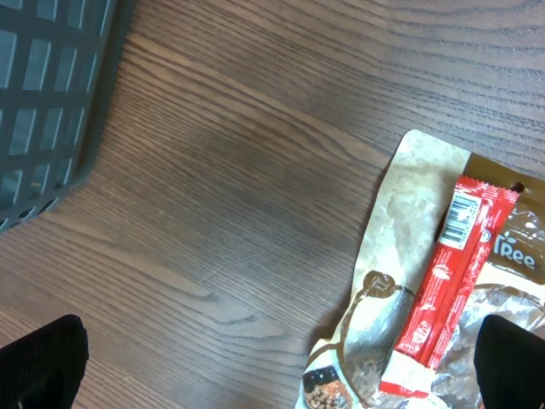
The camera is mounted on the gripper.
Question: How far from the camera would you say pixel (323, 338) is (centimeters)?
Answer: 29.6

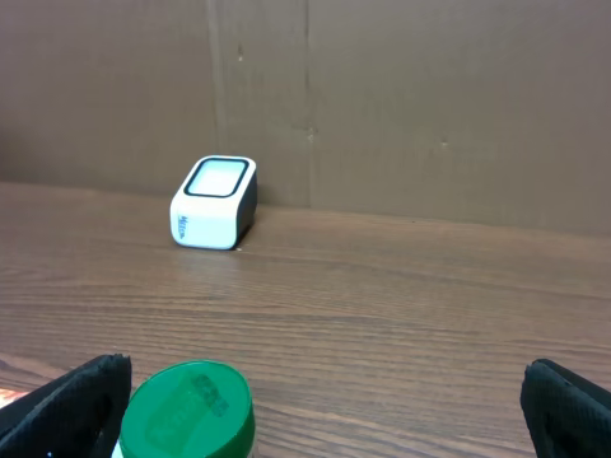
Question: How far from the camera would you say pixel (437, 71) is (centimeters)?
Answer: 52.9

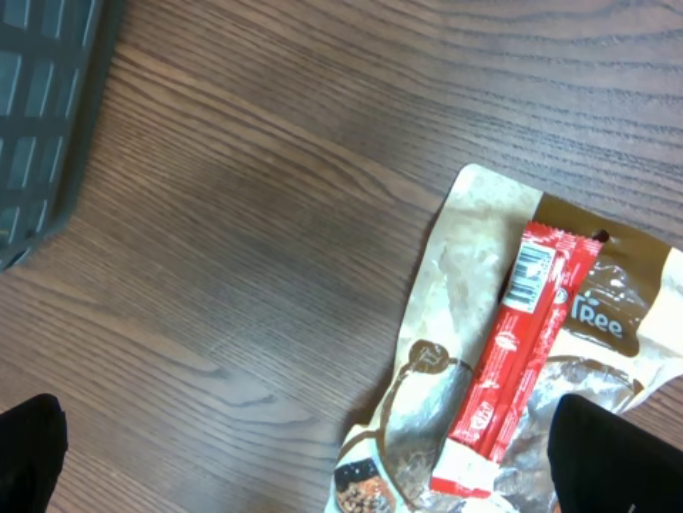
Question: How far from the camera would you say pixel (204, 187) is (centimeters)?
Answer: 27.7

